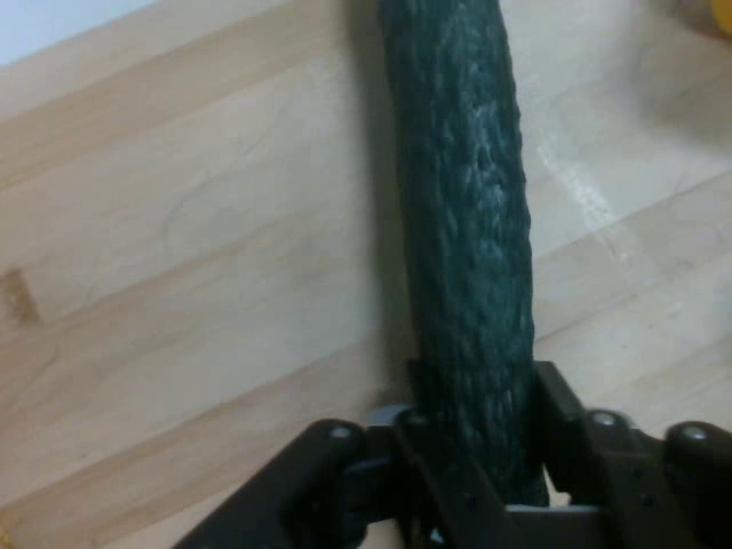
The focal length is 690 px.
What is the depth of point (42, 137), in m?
0.236
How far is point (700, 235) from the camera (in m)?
0.230
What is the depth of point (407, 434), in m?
0.129
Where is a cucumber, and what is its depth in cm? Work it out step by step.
Pixel: (463, 228)
Opposite edges: (406, 258), (530, 245)
Apparent size = sqrt((530 - 406)^2 + (258 - 245)^2) = 125 px
Actual size ≈ 3.1 cm
Distance from the camera = focal length * actual size / apparent size = 690 * 3.1 / 125 = 17.1 cm
